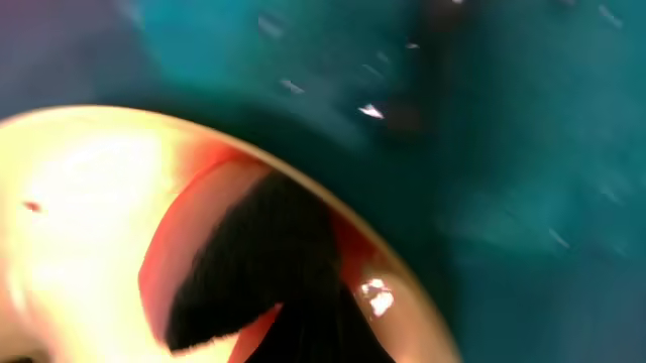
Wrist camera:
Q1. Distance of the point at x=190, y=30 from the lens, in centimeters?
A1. Around 8.6 centimeters

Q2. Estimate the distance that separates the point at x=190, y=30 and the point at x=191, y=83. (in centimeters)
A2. Around 1.4 centimeters

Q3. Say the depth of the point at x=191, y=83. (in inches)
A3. Around 3.6 inches

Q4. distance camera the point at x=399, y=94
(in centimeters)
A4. Around 8.1 centimeters

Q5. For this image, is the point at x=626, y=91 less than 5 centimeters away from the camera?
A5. No

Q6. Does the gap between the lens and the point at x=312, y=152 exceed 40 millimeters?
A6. Yes

